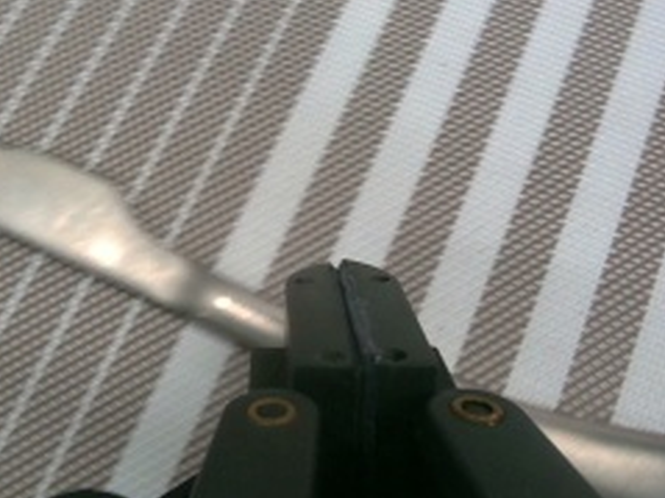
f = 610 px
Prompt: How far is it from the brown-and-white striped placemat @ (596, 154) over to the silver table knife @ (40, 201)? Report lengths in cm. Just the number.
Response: 12.9

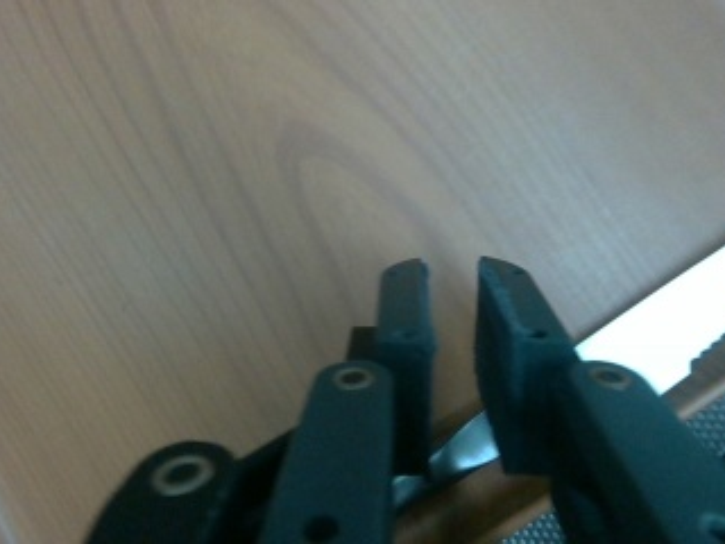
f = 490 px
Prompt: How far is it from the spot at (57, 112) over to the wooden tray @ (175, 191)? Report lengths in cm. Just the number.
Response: 4.9

